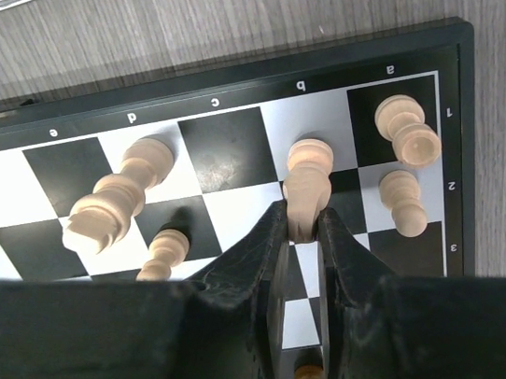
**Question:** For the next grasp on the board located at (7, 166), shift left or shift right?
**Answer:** left

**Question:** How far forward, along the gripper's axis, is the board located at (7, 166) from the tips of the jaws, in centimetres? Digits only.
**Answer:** 1.7

